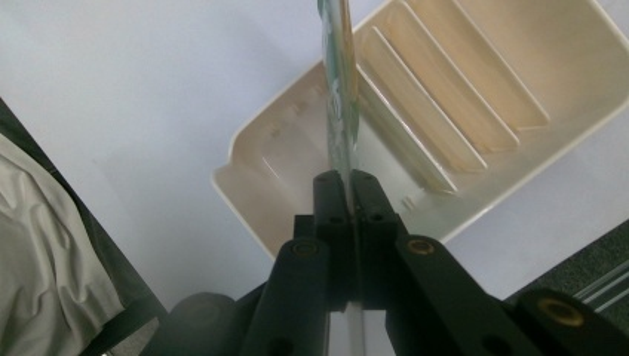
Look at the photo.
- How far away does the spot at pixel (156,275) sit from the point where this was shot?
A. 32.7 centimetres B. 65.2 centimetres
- A. 32.7 centimetres
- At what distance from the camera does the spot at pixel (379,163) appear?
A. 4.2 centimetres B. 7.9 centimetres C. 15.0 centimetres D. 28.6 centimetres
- D. 28.6 centimetres
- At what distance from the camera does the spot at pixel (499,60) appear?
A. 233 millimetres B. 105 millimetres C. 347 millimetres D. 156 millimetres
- A. 233 millimetres
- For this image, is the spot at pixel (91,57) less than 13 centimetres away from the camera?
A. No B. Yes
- A. No
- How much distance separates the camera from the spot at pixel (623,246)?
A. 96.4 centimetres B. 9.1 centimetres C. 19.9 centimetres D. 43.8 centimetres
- A. 96.4 centimetres
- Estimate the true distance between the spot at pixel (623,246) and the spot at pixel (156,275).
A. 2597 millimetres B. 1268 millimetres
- B. 1268 millimetres
